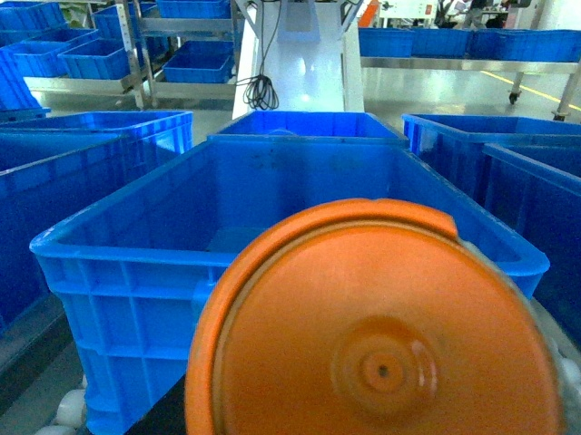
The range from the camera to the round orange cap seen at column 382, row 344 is 8.6 cm.
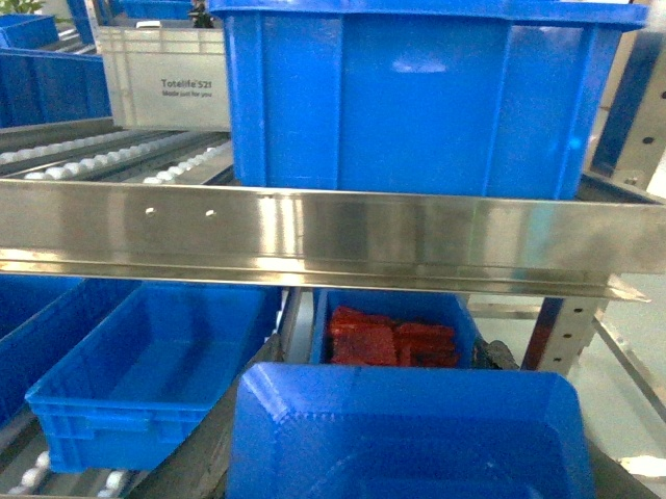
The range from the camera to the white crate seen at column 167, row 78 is 97.1 cm.
